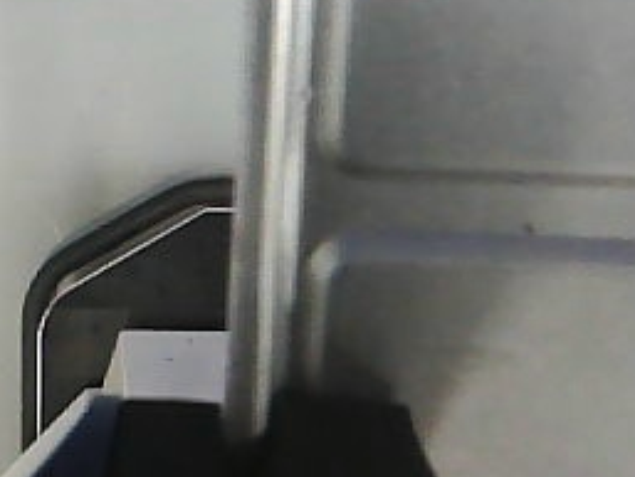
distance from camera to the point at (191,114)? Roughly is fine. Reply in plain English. The distance between the lens and the point at (191,114) is 970 millimetres.
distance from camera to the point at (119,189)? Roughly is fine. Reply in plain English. The distance between the lens and the point at (119,189) is 973 millimetres.
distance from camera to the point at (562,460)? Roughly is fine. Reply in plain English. The distance between the lens and the point at (562,460) is 127 millimetres.
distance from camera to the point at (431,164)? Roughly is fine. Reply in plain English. The distance between the lens and the point at (431,164) is 115 millimetres.
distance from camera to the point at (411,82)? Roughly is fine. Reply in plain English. The distance between the lens and the point at (411,82) is 112 millimetres.
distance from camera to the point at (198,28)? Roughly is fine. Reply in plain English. The distance between the lens and the point at (198,28) is 1017 millimetres.
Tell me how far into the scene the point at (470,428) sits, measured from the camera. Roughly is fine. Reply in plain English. From the lens, the point at (470,428) is about 124 millimetres away.
